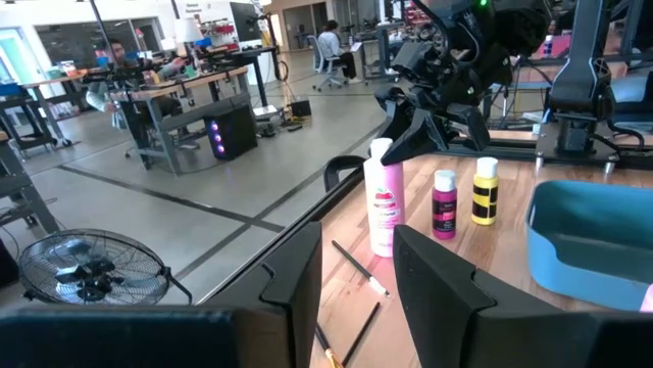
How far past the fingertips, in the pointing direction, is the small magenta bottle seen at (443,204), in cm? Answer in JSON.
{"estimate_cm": 32.3}
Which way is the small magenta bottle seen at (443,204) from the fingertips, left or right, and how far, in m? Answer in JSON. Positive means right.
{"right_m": 0.147}
